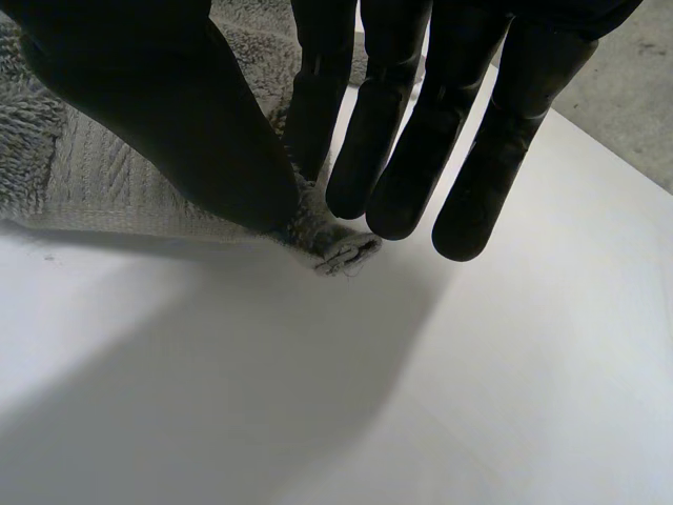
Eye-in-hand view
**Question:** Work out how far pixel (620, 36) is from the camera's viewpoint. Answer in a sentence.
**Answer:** Pixel (620, 36) sits 485 millimetres from the camera.

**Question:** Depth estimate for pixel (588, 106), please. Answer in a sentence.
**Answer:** The camera is separated from pixel (588, 106) by 533 millimetres.

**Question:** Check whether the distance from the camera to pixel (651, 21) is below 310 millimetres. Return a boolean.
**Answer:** False

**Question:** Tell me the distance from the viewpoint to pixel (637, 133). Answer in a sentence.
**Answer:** From where the picture was taken, pixel (637, 133) is about 516 millimetres away.

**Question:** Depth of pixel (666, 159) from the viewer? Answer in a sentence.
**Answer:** From where the picture was taken, pixel (666, 159) is about 511 millimetres away.

